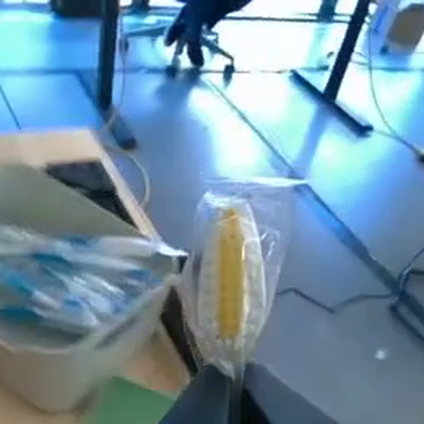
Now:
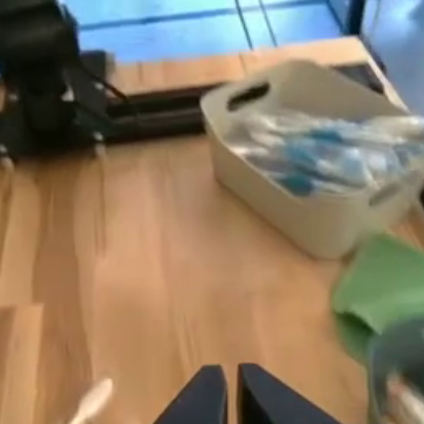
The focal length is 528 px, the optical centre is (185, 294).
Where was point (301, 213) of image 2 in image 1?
[17, 364]
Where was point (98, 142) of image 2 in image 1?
out of view
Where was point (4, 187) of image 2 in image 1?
out of view
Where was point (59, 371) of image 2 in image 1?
out of view
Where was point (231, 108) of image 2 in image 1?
out of view
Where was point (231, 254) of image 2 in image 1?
out of view
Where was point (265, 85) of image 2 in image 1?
out of view
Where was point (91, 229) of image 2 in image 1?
out of view
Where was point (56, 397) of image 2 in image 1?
out of view
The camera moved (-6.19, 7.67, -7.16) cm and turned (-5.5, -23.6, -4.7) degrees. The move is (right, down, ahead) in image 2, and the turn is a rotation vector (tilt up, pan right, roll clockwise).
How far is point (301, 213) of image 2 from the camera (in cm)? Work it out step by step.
Match in image 1: (17, 364)
Lens distortion: small
With the camera's turn undone = (17, 364) rotated by (5.5, 23.6, 4.7) degrees = (238, 306)
Shift in y = 306 − 213 = 93 px
Pixels from centre = 306 − 294 = 12 px
Depth = (focal length × move down − pixels from centre × move ahead) ÷ shift = (528 × 7.67 − 12 × (-7.16)) ÷ 93 = (4049.76 − (-85.92)) ÷ 93 = 4135.68 ÷ 93 = 44.5 cm
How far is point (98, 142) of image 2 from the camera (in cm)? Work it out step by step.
Match in image 1: out of view, so can't triangulate
Depth by eye ≈ 57.8 cm
